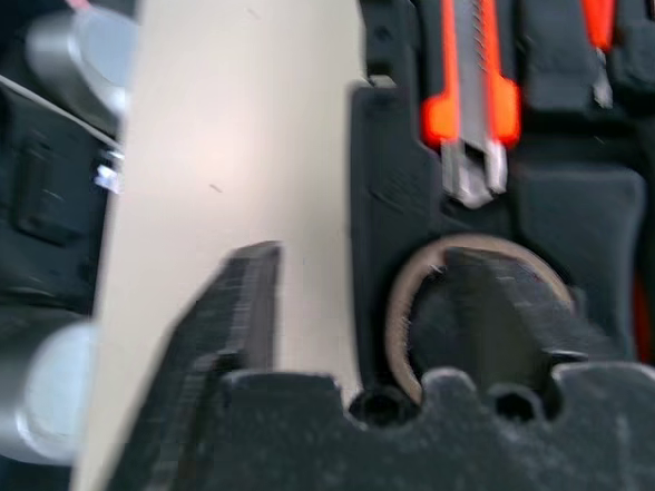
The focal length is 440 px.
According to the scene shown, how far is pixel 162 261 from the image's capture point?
6.17 inches

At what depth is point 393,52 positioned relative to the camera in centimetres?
13.6

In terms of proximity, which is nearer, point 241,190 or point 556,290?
point 556,290

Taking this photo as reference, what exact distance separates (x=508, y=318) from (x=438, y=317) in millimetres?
43

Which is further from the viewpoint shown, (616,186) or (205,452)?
(616,186)

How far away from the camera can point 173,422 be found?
6.2 centimetres

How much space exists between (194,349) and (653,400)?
6.4cm

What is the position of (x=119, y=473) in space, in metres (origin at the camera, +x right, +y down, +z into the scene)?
(-0.027, 0.029, 0.057)

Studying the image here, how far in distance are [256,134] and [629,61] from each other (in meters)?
0.125

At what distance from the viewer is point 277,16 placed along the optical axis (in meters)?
0.178

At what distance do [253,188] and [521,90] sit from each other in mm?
95

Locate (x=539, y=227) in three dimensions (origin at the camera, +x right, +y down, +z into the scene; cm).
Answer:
(6.1, -0.5, 12.5)

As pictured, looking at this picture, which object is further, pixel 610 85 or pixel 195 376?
pixel 610 85

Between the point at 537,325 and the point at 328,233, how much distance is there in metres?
0.091

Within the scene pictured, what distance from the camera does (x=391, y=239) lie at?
0.408 feet

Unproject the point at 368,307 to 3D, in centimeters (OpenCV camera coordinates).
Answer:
(1.1, 1.7, 12.0)

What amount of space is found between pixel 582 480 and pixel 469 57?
5.00 inches

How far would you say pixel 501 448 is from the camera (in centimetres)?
5.1

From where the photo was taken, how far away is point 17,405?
27.1cm

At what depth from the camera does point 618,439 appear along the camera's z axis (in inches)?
2.05

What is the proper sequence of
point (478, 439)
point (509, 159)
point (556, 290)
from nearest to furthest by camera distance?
1. point (478, 439)
2. point (556, 290)
3. point (509, 159)

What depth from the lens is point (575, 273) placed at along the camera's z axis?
0.119 meters

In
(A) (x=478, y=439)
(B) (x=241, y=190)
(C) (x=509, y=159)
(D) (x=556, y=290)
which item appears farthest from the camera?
(B) (x=241, y=190)
